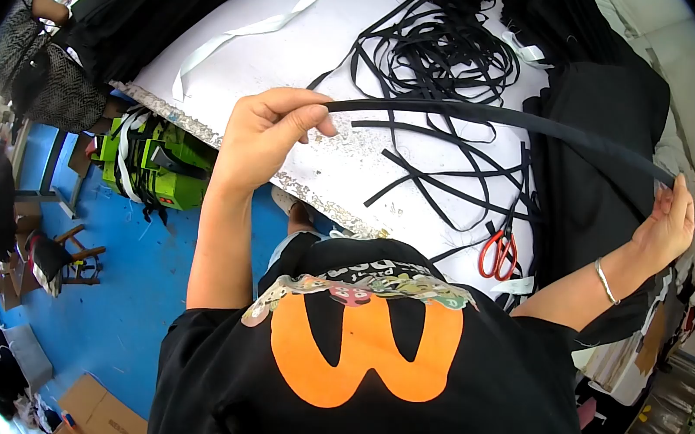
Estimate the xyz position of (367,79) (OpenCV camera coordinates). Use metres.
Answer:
(0.037, -0.274, 0.478)

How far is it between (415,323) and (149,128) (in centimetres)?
98.2

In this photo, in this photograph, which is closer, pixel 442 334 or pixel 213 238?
pixel 442 334

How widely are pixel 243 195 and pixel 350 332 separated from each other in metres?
0.15

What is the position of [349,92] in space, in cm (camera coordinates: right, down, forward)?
(0.3, -24.0, 47.6)

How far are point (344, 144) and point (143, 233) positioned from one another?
146.3 centimetres

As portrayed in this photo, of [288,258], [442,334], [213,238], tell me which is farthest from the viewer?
[288,258]

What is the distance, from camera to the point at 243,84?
0.46 m

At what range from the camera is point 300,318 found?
0.18 meters

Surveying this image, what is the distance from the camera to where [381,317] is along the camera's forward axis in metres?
0.19

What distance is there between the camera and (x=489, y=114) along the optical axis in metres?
0.17

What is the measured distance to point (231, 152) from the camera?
8.18 inches

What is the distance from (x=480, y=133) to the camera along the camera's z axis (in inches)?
19.75

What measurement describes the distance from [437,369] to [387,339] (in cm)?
4.6

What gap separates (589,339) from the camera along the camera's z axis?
1.159 feet

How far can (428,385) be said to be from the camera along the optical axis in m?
0.16

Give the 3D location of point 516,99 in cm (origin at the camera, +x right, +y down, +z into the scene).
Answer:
(40.5, -29.1, 50.5)

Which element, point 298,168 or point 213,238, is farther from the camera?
point 298,168

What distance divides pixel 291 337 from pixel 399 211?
0.35m

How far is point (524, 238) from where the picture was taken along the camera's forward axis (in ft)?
1.71

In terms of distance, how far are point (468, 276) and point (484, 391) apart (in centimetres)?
41.7

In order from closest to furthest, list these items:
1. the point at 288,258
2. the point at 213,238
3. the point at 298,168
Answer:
the point at 213,238 < the point at 288,258 < the point at 298,168
